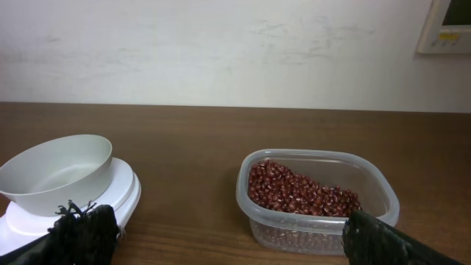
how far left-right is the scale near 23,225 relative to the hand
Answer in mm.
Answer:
235 mm to the left
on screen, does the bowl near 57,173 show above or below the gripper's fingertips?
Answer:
above
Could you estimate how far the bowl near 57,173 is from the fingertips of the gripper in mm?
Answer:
339 mm
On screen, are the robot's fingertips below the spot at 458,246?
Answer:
no
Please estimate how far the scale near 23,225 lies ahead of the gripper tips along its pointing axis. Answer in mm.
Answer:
124 mm
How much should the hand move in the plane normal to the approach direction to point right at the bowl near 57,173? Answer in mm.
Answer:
246 mm to the left, then 118 mm down
